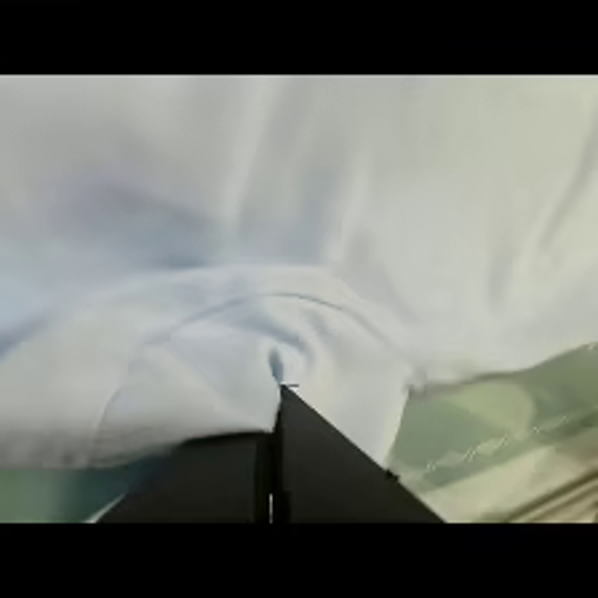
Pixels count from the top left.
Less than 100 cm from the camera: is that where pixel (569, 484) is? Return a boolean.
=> true
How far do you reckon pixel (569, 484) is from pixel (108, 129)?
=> Best guess: 44.9 cm.
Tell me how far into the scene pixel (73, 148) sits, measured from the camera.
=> It's 17.1 cm away.
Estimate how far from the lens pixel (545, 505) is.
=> It's 47.3 cm away.
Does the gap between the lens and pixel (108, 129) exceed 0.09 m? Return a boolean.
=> true
